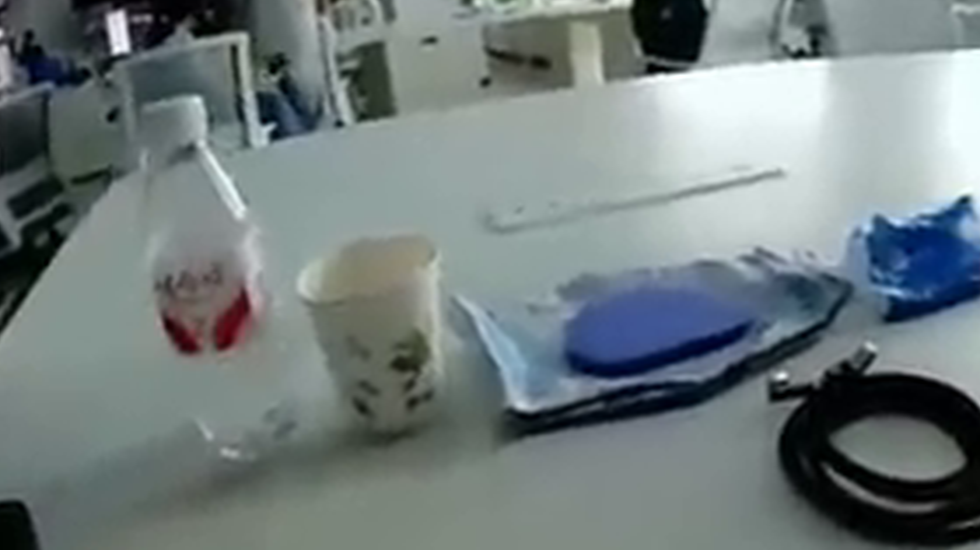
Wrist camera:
If the paper cup were moved to the other side of the bottle at (x=204, y=239), which way would it travel in the picture, right or left? Left.
If a level laser beam moves upward across the image from its bottom, which of the paper cup or the bottle at (x=204, y=239) does it cross first? The paper cup.
If a printer prints this photo starting from its bottom edge, which of the bottle at (x=204, y=239) or the paper cup gets printed first? The paper cup.
Reading across the image the way English is read, which one comes later, the paper cup or the bottle at (x=204, y=239)? The paper cup.
